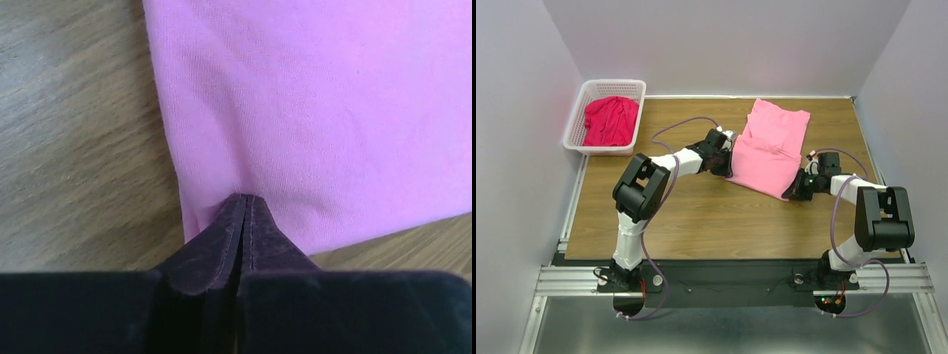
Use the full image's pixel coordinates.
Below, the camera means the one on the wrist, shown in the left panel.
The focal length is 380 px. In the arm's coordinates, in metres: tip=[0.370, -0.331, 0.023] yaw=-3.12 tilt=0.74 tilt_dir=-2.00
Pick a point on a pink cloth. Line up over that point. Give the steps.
Pink cloth: at (367, 67)
Where the gripper would land: (245, 200)
Gap right in the picture ≈ 0.049 m
Gap up in the picture ≈ 0.051 m
Picture right, in the arm's axes = (cos(yaw), sin(yaw)) = (cos(-3.12), sin(-3.12)) = (-1.000, -0.022)
Picture up, in the arm's axes = (-sin(yaw), cos(yaw)) = (0.022, -1.000)
Move = gap right × picture right + gap up × picture up = 0.049 × (-1.000, -0.022) + 0.051 × (0.022, -1.000) = (-0.048, -0.052) m
Goal = tip + move = (0.370, -0.331) + (-0.048, -0.052) = (0.322, -0.383) m
Distance to move = √((-0.048)² + (-0.052)²) = 0.071 m
Lined up before moving (within 0.02 m)? 0.071 ≥ 0.02, so no
